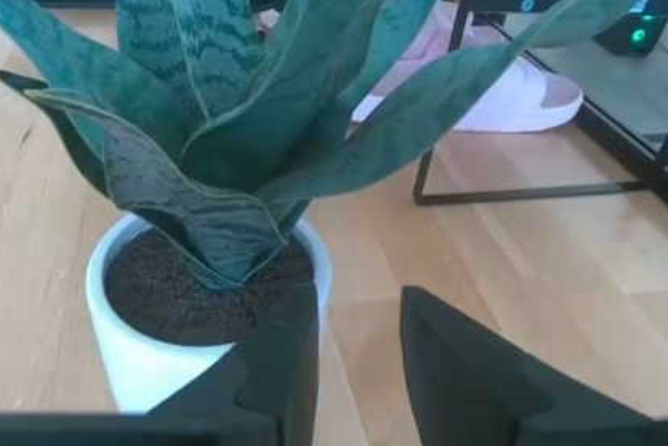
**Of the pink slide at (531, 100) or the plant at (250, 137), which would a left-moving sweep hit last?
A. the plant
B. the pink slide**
A.

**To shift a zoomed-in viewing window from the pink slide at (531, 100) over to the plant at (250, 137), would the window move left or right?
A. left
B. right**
A.

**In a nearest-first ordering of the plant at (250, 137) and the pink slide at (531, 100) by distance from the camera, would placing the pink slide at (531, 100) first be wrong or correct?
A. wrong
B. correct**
A.

